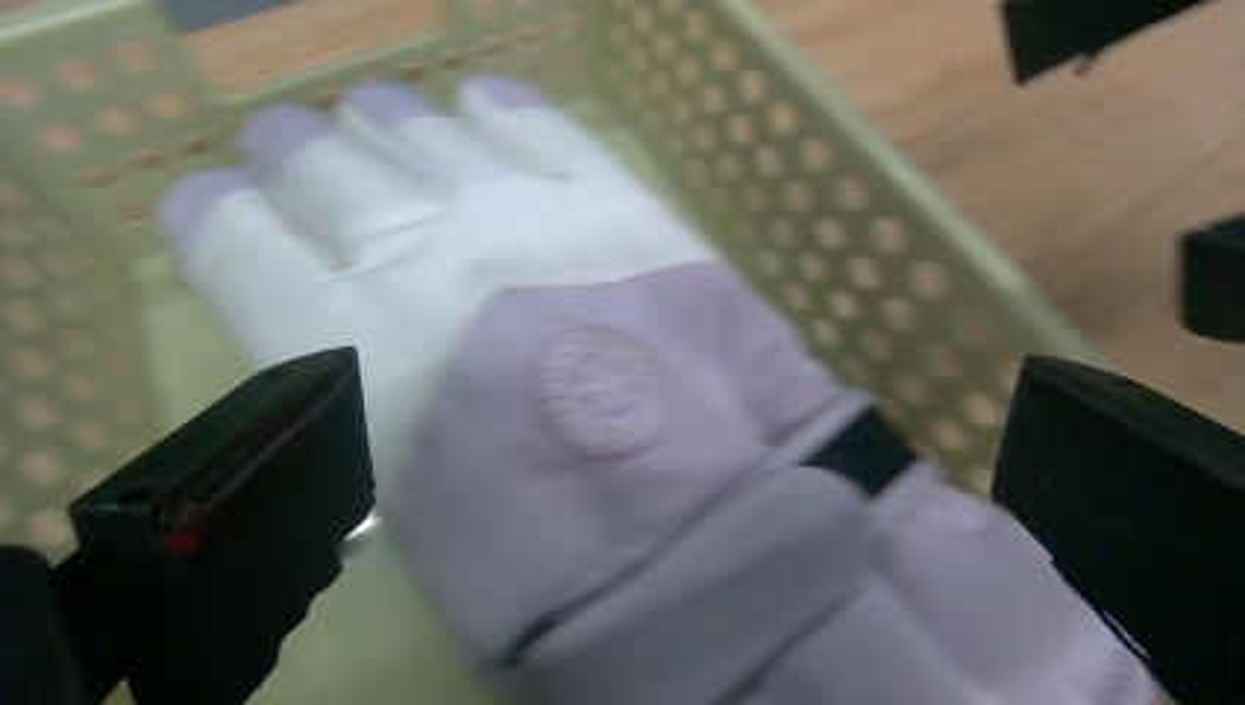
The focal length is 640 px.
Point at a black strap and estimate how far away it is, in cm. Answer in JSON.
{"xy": [867, 453], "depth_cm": 13.5}
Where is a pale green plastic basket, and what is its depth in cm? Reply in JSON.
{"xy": [923, 315], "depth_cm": 15.6}
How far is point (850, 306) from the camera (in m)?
0.179
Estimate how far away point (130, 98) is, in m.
0.188
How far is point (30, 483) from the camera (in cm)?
13.8
